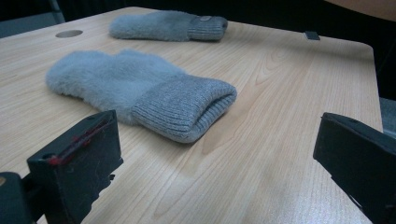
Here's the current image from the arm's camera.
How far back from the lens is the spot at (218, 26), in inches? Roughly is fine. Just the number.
13
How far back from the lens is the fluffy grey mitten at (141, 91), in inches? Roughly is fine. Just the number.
8
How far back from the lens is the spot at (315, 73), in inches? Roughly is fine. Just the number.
11
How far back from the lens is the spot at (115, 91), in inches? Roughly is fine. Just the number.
8
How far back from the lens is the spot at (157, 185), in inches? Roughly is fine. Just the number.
6
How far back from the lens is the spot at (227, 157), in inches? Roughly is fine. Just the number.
6
